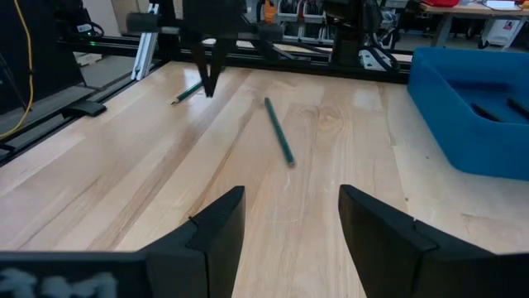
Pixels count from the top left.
Query: Robot self-check: advance 7.8cm in gripper direction; still short of the dark green pencil at pixel (287,152)?
1. Yes
2. No
Result: 1. Yes
